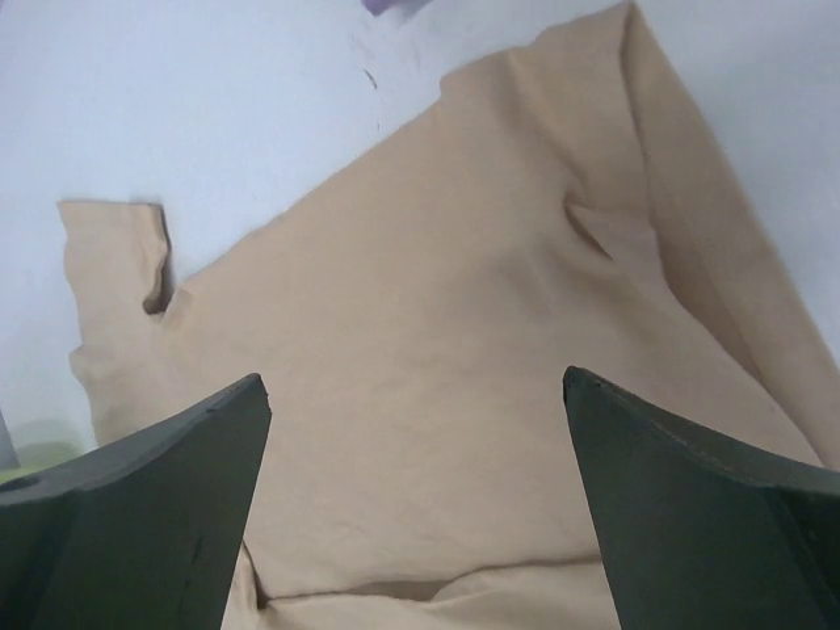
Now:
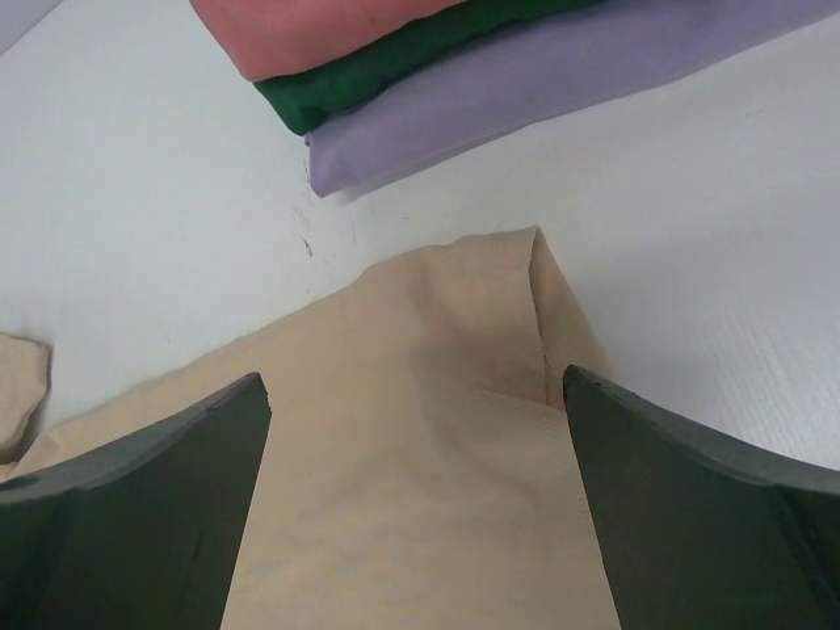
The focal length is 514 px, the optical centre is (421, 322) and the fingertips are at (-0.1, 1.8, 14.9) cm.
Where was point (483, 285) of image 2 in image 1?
[570, 83]
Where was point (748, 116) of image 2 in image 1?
out of view
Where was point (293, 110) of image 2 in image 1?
out of view
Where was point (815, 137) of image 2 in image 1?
out of view
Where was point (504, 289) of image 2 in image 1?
[594, 83]
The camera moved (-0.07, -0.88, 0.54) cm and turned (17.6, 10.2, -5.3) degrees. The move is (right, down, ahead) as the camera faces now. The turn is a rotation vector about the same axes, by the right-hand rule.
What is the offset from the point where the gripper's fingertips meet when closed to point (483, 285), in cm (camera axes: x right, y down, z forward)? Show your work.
Match in image 1: (570, 83)
Lens distortion: small, but the point shifts too little to triangulate reliably
Depth ≈ 23.5 cm
Right of the camera = (x − centre x) × depth ÷ focal length = (483 − 421) × 23.5 ÷ 514 = 2.8 cm
Down from the camera = (y − centre y) × depth ÷ focal length = (285 − 322) × 23.5 ÷ 514 = -1.7 cm
Offset = (right, down, depth) − fingertips = (2.8, -1.7, 23.5) − (-0.1, 1.8, 14.9) = (2.9, -3.5, 8.6) cm
Between the fingers? no
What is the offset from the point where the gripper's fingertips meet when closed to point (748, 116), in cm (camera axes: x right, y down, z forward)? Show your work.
Match in image 1: out of view, so can't triangulate
Depth ≈ 19.8 cm
Right of the camera ≈ 12.8 cm
Down from the camera ≈ -8.0 cm
Offset = (right, down, depth) − fingertips = (12.8, -8.0, 19.8) − (-0.1, 1.8, 14.9) = (12.9, -9.8, 4.9) cm
Between the fingers? no
